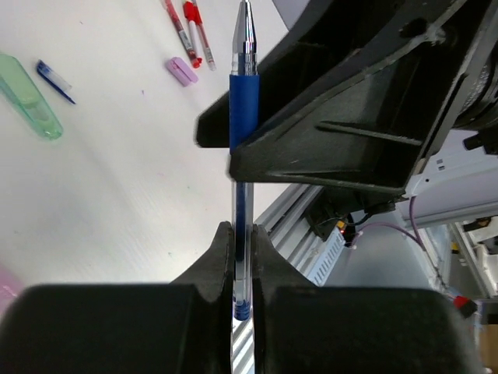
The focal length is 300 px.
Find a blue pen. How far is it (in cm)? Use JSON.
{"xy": [52, 78], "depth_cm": 31.1}
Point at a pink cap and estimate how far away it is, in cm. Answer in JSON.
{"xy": [177, 66], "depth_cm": 42.0}
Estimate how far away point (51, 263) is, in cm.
26.7
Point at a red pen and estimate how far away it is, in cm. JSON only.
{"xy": [196, 60], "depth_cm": 46.0}
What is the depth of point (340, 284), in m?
0.567
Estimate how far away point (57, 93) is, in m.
0.312
